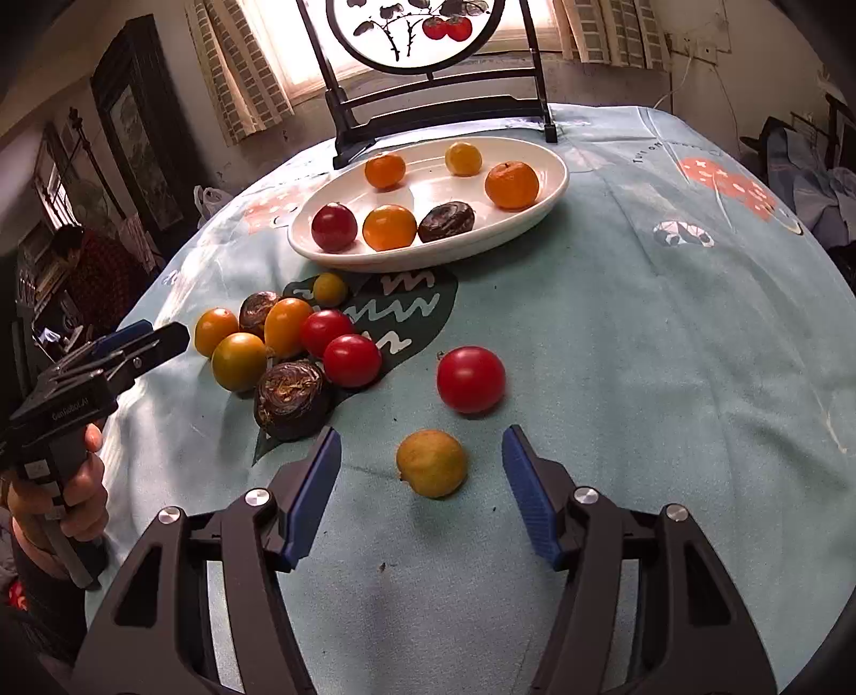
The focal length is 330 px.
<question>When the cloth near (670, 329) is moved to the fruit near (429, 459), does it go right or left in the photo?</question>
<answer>left</answer>
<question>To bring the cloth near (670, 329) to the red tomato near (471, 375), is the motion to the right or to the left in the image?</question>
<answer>left</answer>
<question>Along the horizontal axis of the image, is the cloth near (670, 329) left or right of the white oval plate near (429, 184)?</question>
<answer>right</answer>
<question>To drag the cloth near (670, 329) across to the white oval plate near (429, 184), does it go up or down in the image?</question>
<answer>up</answer>
